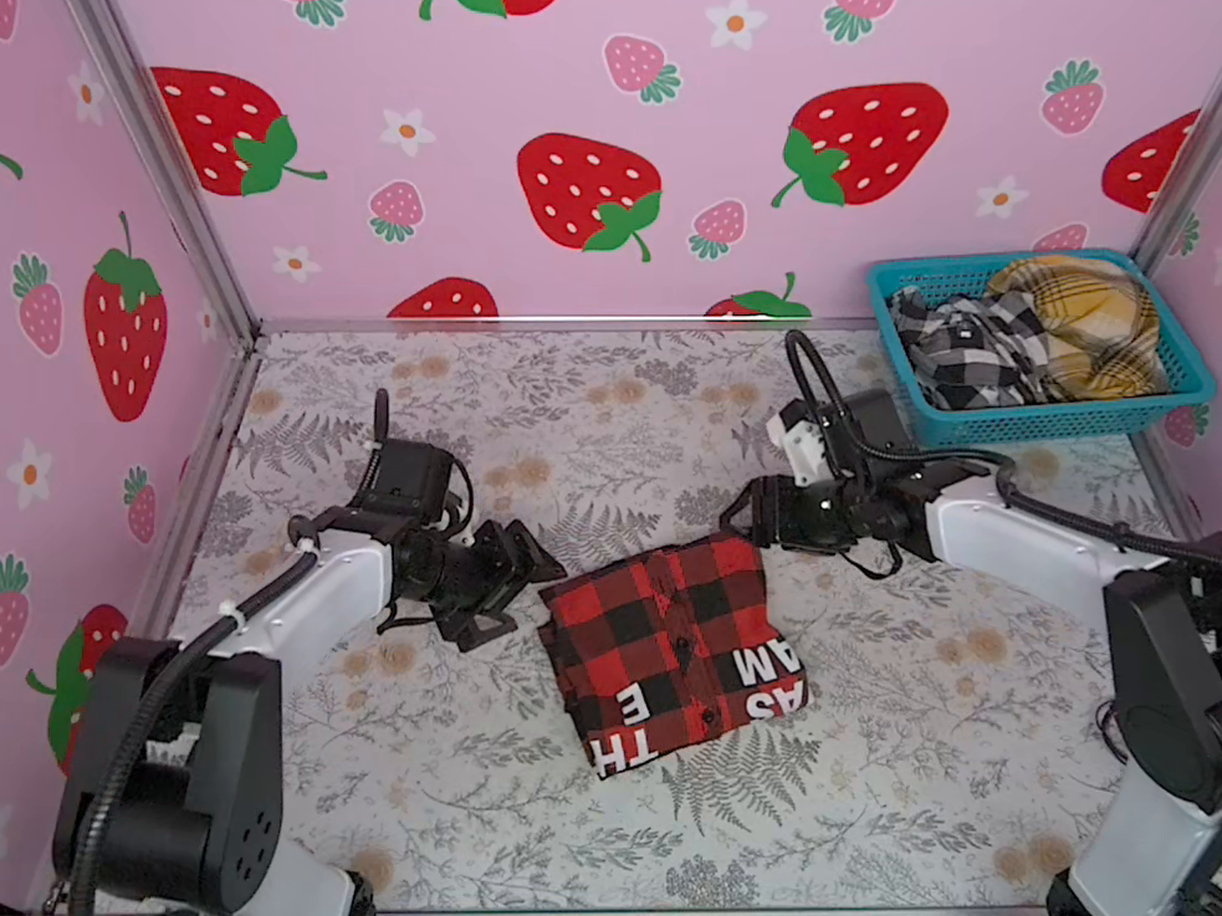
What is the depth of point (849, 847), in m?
0.820
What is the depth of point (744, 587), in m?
0.935
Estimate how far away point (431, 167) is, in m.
1.080
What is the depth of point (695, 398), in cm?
116.1
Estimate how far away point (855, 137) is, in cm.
106.4
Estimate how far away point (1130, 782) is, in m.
0.567
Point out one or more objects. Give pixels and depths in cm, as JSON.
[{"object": "yellow plaid shirt", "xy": [1102, 326], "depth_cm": 108.6}, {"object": "teal plastic basket", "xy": [1083, 341], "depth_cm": 110.0}, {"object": "white black plaid shirt", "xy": [996, 333], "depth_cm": 110.1}]
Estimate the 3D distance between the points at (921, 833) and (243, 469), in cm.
83.5
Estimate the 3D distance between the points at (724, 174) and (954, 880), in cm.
78.2
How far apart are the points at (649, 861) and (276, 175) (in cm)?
86.0
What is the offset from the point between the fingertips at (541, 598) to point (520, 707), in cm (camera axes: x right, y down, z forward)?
-2.2, 11.1, 0.8
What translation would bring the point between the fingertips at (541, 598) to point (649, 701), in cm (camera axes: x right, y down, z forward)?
10.6, 8.7, -4.8
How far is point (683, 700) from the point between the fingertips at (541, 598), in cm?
16.9
